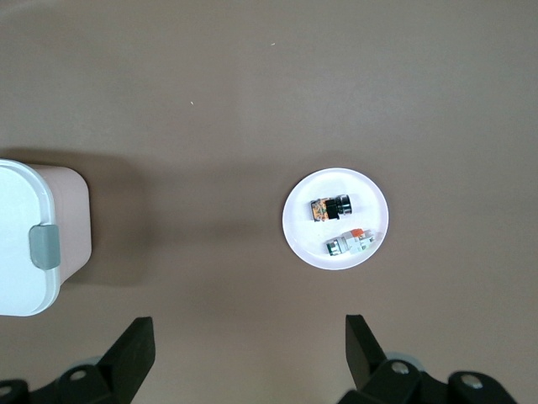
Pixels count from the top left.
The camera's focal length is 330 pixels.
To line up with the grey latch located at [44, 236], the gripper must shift left.
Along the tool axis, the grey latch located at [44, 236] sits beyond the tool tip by 29.6 centimetres.
